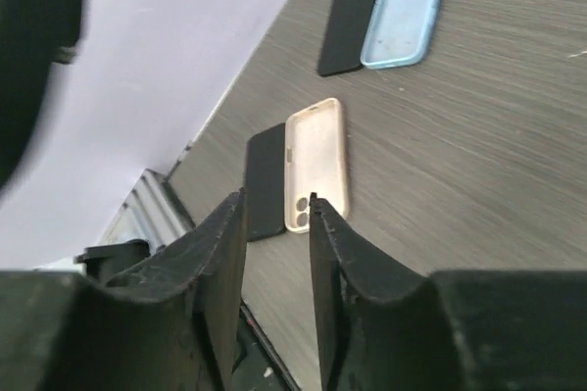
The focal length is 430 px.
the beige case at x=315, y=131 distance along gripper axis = 10.0 inches
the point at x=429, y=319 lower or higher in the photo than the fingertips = lower
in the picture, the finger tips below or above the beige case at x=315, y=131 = below
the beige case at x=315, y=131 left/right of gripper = right
